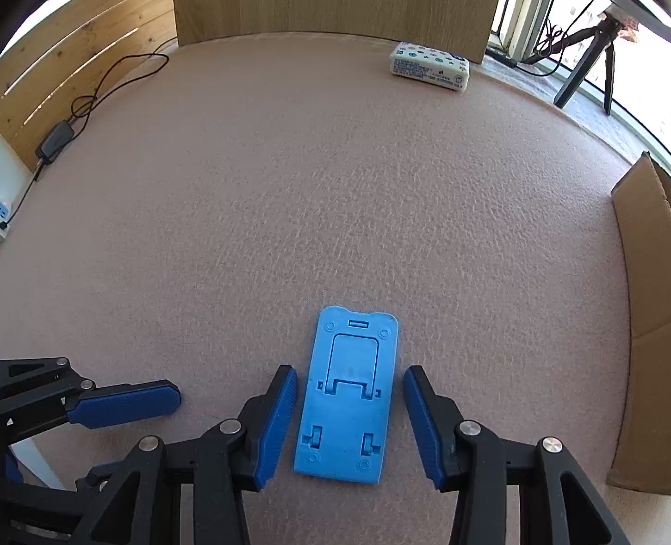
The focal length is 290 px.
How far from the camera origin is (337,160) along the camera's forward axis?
0.173 m

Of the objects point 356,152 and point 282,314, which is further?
point 356,152

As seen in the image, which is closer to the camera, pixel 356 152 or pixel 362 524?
pixel 362 524

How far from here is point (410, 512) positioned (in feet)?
0.293

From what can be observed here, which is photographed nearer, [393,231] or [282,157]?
[393,231]

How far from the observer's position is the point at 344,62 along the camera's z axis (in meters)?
0.244

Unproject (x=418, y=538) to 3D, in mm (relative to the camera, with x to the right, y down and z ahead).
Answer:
(36, 119, 83)

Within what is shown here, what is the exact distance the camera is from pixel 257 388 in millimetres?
117

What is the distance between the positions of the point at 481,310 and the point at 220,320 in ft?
0.425

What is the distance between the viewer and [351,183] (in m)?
0.164

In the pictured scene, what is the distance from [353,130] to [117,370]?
8.55 inches

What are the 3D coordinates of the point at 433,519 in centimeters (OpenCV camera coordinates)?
(4.3, 11.0, 8.7)

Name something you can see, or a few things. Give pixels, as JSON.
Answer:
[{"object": "black tripod", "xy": [588, 56]}]

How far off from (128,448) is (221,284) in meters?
0.110

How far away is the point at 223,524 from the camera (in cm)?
3.6

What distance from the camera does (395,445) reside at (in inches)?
4.11

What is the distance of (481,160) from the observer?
17.3cm

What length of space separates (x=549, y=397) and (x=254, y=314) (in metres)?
0.158
